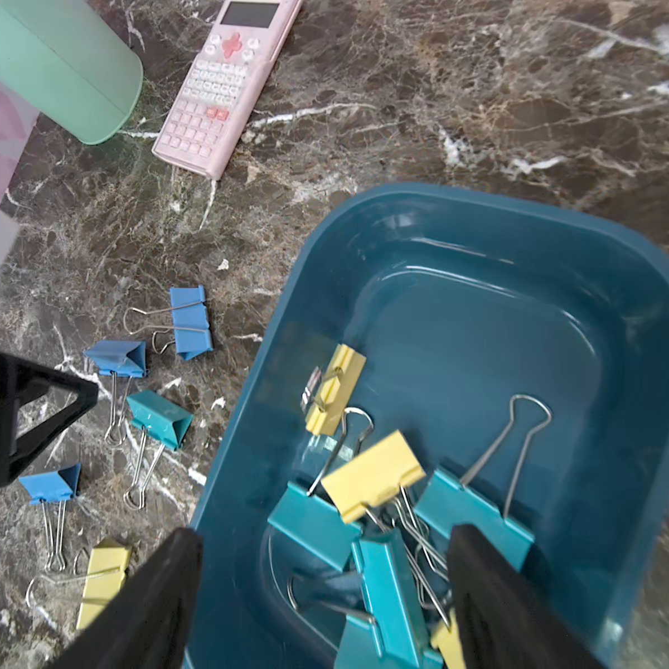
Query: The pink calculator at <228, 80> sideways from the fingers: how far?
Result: 7.8cm to the left
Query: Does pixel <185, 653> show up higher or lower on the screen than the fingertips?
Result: lower
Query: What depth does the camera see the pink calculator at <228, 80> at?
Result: 31.5cm
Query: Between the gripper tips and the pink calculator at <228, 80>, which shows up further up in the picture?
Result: the pink calculator at <228, 80>
